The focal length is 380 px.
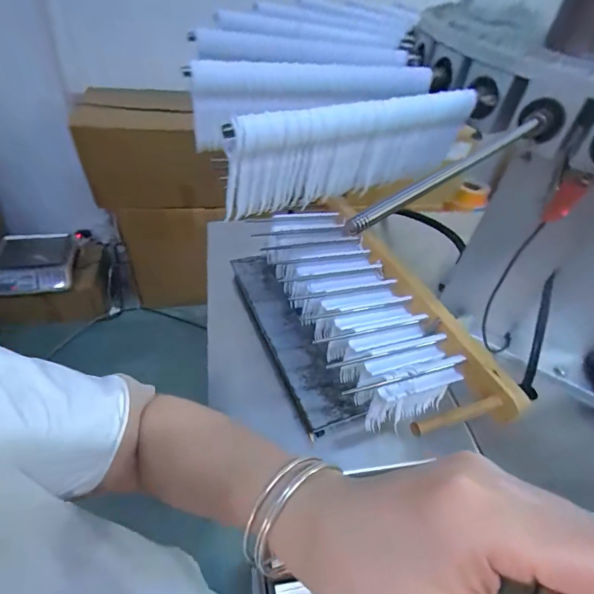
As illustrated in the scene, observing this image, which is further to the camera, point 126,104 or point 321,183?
point 126,104

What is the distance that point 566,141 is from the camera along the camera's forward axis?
11.19 inches

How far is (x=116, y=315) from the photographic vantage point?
5.442 ft

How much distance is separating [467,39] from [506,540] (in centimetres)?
42.9

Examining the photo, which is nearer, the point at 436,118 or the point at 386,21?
the point at 436,118

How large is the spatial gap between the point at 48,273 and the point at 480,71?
161.1 cm

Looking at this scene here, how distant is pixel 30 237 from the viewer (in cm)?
155.3

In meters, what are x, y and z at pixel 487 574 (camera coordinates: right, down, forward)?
(0.060, 0.087, 0.119)

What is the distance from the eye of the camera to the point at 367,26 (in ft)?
1.483

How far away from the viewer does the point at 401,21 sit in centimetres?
49.9

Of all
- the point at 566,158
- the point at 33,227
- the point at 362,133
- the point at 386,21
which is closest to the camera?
the point at 362,133

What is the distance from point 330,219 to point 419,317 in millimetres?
179

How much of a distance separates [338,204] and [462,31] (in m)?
0.236

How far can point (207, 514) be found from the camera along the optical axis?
0.253 metres

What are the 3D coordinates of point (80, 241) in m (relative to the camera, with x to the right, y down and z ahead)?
(-0.961, -0.248, 1.683)

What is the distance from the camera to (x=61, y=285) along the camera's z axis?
1.490 meters

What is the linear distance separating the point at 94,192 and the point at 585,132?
4.851 feet

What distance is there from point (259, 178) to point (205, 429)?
6.95 inches

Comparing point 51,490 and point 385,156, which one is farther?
point 385,156

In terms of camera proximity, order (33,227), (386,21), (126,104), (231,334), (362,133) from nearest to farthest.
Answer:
(362,133) → (386,21) → (231,334) → (126,104) → (33,227)

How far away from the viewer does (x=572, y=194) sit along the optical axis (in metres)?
0.302

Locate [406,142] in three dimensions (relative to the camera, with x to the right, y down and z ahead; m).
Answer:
(0.086, -0.122, 0.300)

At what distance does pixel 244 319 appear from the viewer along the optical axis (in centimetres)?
68.0
